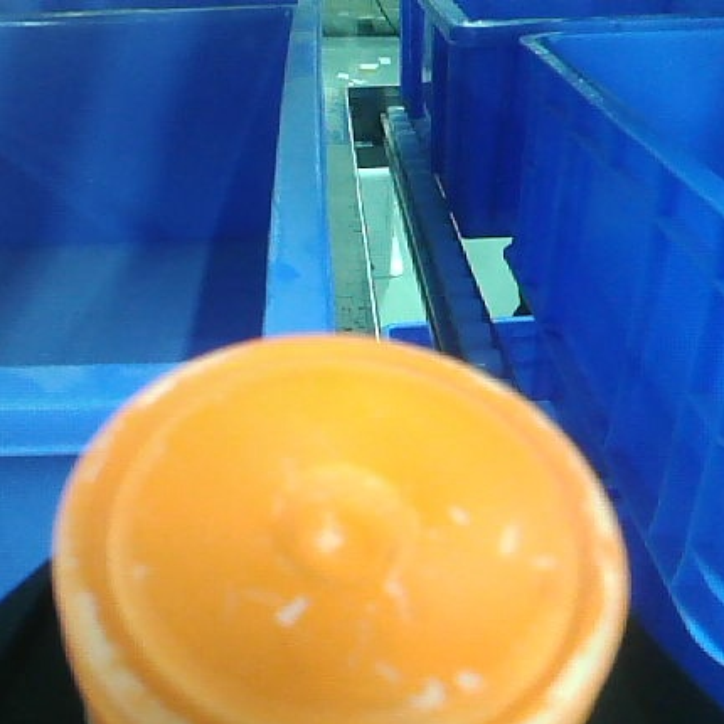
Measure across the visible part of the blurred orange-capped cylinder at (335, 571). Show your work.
Physical span ≈ 5.2 cm
Edges: (53, 571), (627, 571)
Apparent span = 627 − 53 = 574 px
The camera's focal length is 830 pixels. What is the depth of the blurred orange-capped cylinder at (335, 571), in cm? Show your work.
Depth = focal length × physical span / apparent span = 830 × 5.2 / 574 = 7.5 cm
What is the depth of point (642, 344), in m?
0.37
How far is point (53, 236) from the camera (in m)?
0.64
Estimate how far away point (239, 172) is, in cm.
61.3
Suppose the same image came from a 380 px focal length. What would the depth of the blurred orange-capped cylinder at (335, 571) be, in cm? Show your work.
Depth = focal length × physical span / apparent span = 380 × 5.2 / 574 = 3.4 cm
